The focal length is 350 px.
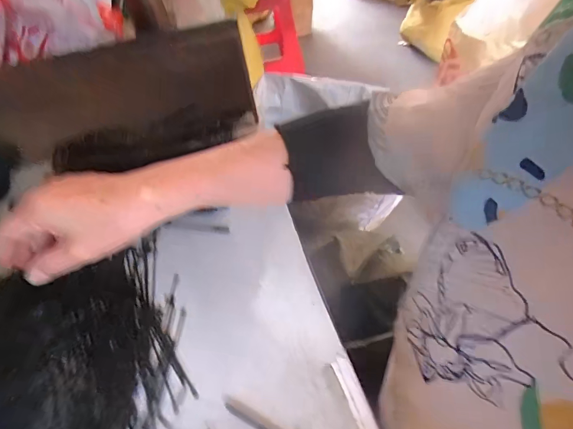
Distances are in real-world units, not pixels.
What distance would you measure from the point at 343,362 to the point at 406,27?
2.143 m

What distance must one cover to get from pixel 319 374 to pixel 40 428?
0.652 feet

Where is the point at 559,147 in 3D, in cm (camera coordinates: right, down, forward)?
(13.2, -3.2, 16.8)

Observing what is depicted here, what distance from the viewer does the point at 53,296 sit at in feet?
0.997

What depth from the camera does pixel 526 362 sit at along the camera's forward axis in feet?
0.601

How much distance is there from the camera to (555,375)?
0.173m

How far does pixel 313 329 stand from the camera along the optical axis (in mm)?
278

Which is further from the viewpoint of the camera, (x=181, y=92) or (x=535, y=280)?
(x=181, y=92)

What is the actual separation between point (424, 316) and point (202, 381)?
0.170 m

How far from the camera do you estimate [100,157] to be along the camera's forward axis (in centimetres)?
45.4

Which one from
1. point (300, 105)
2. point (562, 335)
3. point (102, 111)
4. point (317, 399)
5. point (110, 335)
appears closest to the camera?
point (562, 335)

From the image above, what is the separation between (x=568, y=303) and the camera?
167 millimetres

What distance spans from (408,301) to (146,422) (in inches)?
8.25

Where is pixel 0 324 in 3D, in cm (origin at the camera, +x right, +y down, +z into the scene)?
(-23.6, 9.2, 29.3)

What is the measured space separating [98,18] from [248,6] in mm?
1160

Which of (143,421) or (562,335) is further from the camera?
(143,421)

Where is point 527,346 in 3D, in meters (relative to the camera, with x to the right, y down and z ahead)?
(0.127, 0.070, 0.181)

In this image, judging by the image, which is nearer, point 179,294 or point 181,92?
point 179,294

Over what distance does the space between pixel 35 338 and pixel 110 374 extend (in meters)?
0.074

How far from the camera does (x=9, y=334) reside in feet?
0.943

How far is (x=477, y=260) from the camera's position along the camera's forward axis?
209mm

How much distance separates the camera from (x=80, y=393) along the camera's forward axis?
0.259m

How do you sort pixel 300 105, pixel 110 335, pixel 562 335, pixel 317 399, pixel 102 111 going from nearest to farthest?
pixel 562 335, pixel 317 399, pixel 110 335, pixel 102 111, pixel 300 105
